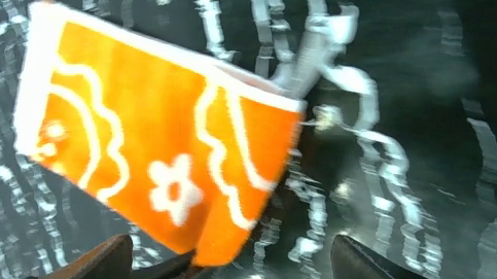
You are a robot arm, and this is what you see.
**Looking at the gripper, is the orange towel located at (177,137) off to its left or its right?
a: right
b: left**
b: left

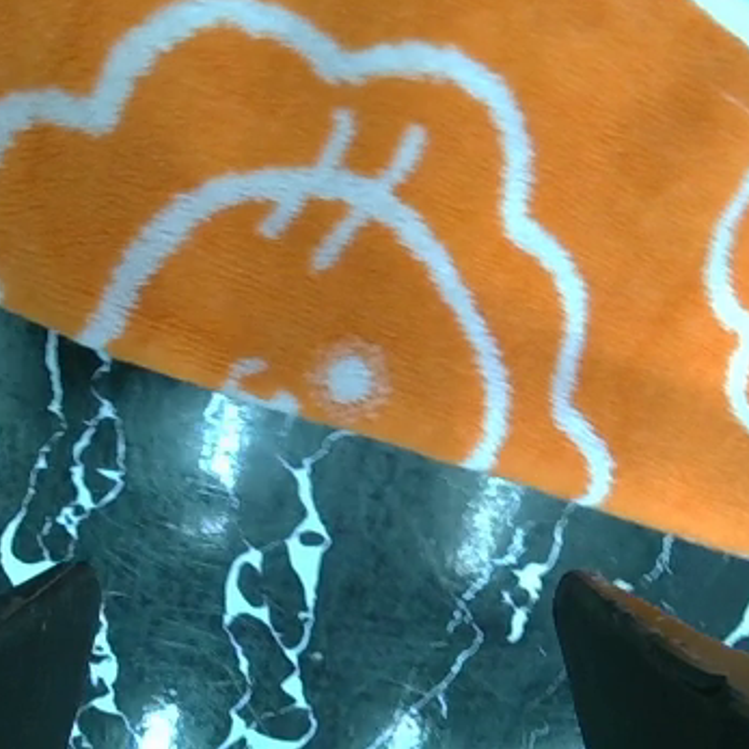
**Looking at the gripper, is the towel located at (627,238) off to its left or its right?
a: left
b: right**
b: right

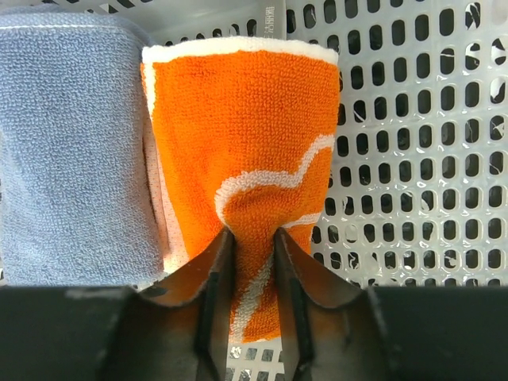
**Looking at the gripper, is the light blue towel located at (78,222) off to its left or its right?
a: left
b: right**
a: left

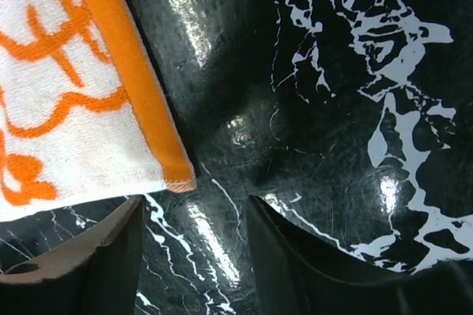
**Looking at the gripper, is the towel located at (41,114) off to its left or its right?
a: left
b: right**
a: left

